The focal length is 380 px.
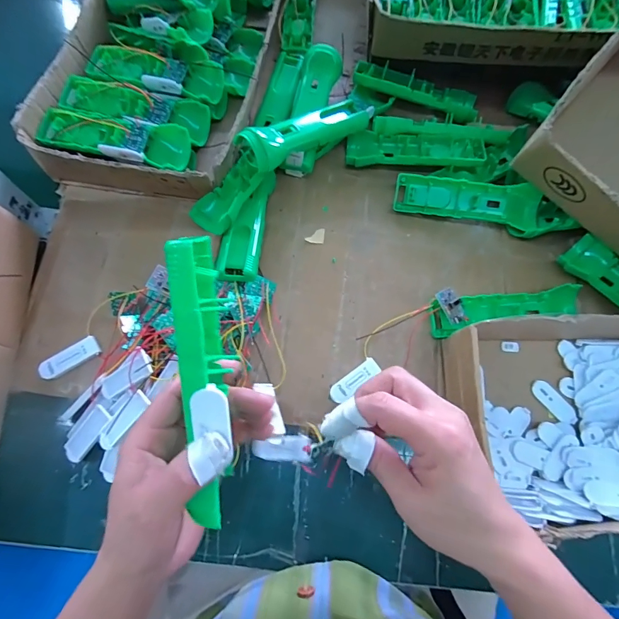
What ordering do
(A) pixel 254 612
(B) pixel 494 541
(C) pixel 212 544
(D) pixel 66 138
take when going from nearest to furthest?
(B) pixel 494 541, (A) pixel 254 612, (C) pixel 212 544, (D) pixel 66 138

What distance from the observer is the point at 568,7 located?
505 millimetres

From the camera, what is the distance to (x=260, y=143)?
0.383 metres

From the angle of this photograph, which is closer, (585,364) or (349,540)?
(349,540)

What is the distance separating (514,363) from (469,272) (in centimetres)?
11.0

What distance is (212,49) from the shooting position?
511 mm

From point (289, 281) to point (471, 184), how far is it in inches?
9.12

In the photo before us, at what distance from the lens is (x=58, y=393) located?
1.251ft

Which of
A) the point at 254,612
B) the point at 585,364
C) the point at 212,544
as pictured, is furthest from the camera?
the point at 585,364

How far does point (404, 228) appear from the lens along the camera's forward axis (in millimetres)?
450

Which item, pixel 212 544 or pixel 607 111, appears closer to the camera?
pixel 212 544

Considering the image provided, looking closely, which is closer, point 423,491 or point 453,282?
point 423,491

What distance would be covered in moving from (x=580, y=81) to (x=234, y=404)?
1.378ft

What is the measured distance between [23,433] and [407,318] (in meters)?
0.399

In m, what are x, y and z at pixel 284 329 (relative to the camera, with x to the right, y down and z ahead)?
(-0.027, 0.022, 0.406)

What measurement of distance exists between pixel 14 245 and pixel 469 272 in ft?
1.581

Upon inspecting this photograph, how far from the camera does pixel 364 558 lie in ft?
1.127

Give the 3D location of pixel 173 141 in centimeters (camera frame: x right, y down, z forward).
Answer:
(-15.2, -18.8, 42.6)

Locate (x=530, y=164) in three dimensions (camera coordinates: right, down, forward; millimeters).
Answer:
(225, -148, 389)

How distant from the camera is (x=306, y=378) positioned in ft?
1.274

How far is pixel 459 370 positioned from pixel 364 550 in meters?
0.185

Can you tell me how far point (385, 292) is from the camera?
419 millimetres

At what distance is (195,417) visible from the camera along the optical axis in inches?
8.00
